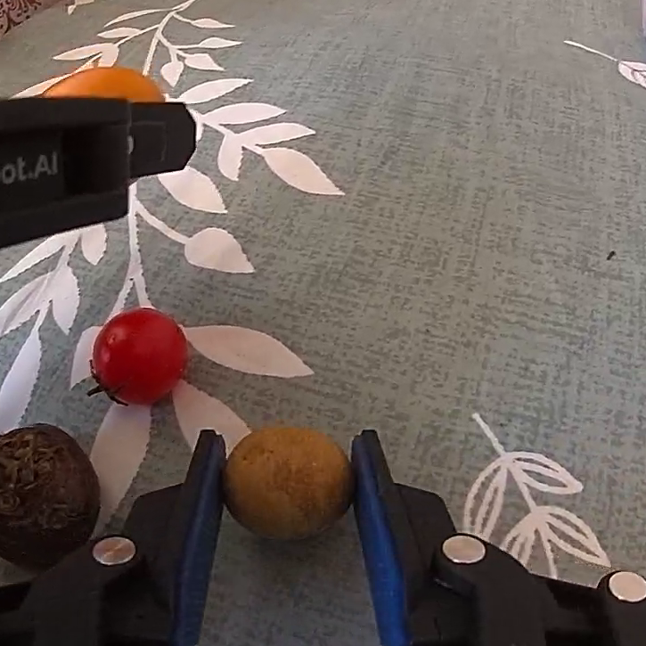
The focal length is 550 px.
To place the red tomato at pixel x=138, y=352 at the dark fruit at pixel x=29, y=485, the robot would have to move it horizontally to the left in the image.
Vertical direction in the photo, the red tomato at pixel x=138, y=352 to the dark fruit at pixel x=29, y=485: down.
